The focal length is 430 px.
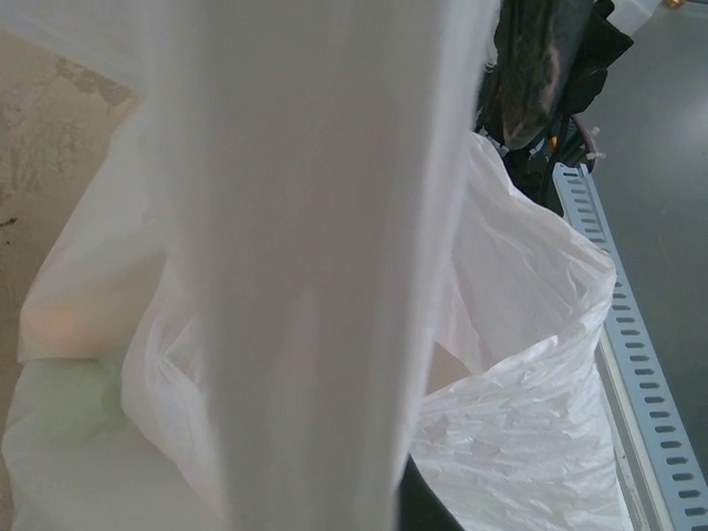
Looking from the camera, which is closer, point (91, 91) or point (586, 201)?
point (91, 91)

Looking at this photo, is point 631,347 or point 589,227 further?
point 589,227

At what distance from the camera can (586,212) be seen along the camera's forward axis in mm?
412

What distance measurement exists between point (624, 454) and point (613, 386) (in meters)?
0.049

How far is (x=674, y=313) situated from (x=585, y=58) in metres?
0.239

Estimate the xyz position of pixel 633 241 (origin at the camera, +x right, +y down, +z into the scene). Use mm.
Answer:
(273, -20, 410)

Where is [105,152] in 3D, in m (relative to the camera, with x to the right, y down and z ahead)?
(-0.201, -0.091, 0.352)

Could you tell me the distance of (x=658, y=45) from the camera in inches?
22.53

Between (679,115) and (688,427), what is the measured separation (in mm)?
374

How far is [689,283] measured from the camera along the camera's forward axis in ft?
1.313

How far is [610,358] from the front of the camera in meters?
0.348

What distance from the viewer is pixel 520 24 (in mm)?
310

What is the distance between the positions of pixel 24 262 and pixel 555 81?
0.408 metres

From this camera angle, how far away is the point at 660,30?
591 mm

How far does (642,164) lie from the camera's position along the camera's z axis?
0.461 m

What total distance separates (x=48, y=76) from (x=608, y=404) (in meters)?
0.543

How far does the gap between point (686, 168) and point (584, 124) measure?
12.1 cm

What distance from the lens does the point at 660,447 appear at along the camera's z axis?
0.322 metres

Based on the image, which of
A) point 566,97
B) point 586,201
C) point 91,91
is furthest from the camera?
point 586,201

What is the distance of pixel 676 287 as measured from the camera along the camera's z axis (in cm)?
39.5

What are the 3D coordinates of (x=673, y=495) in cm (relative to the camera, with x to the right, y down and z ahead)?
(23.3, 16.8, 30.8)

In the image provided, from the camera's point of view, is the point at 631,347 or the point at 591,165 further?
the point at 591,165

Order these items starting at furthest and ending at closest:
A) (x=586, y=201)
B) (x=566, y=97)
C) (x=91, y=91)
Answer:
(x=586, y=201) → (x=91, y=91) → (x=566, y=97)
